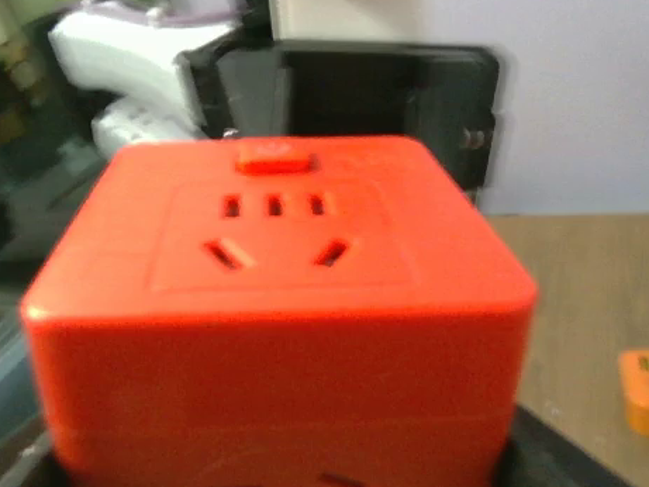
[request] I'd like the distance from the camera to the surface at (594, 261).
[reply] 53.6 centimeters
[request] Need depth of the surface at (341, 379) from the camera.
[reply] 6.7 centimeters
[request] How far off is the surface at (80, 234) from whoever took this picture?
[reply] 7.3 centimeters
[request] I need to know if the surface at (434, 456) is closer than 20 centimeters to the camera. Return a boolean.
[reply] true
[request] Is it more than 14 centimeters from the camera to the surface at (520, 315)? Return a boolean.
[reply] false
